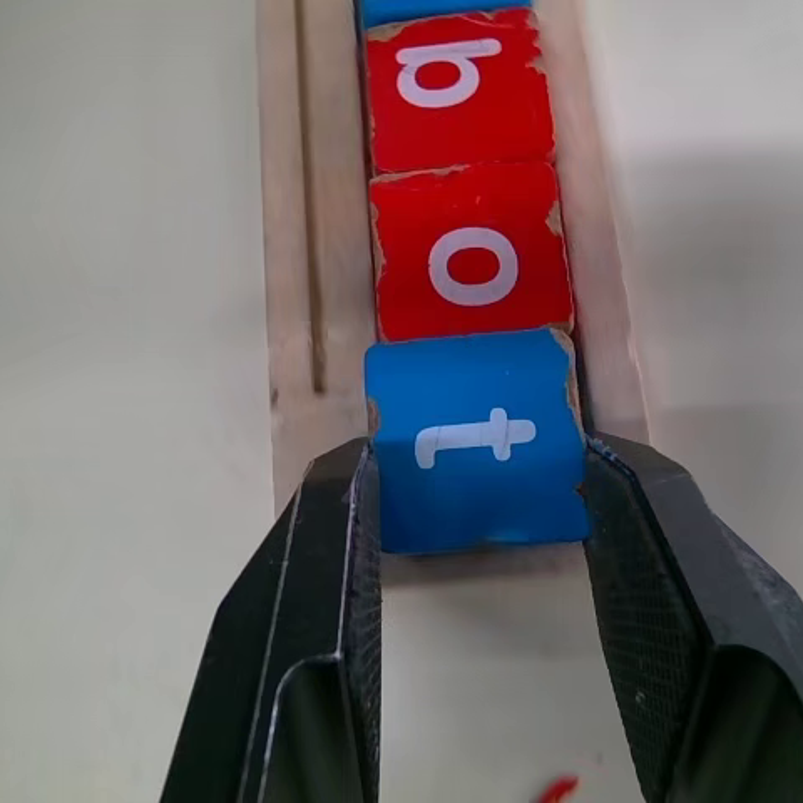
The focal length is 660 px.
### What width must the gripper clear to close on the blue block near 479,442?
approximately 0.029 m

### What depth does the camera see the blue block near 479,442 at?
approximately 0.092 m

